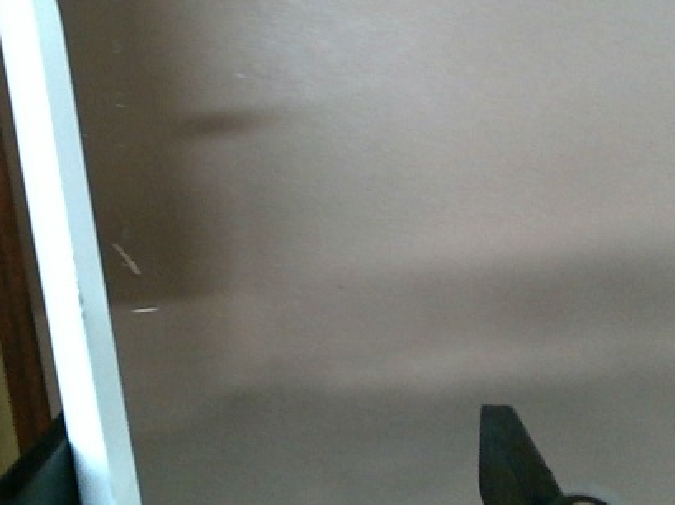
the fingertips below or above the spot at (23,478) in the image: above
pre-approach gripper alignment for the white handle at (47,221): left: 4.7 cm and up: 5.7 cm
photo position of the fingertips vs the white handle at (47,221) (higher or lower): lower
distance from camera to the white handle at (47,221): 12.8 cm
